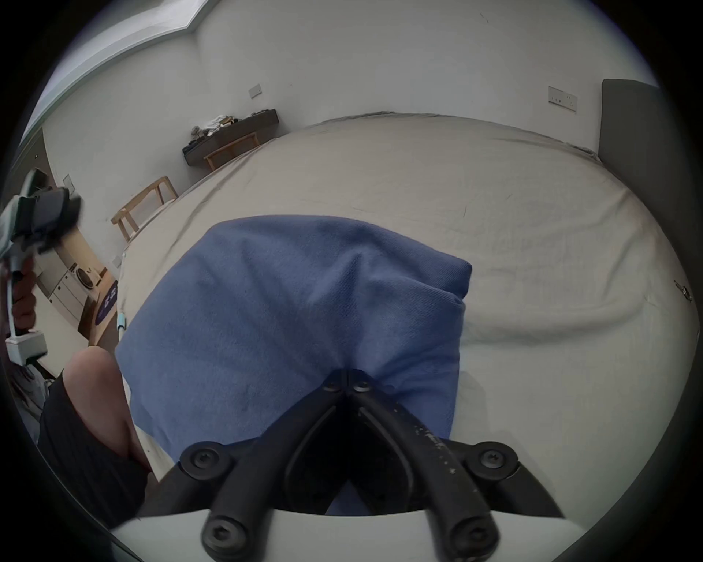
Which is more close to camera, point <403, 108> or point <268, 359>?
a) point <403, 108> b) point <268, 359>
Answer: b)
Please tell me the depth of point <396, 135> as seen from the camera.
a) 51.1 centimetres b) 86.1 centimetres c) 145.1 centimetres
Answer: a)
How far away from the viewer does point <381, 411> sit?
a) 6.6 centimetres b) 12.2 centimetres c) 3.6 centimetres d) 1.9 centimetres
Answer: a)
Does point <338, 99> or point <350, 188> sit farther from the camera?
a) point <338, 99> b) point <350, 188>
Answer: a)
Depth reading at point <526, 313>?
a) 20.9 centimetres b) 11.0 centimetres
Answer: b)
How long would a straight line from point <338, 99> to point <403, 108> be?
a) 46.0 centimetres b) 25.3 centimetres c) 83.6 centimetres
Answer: a)
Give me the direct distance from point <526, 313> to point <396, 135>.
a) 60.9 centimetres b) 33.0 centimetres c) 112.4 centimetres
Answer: a)
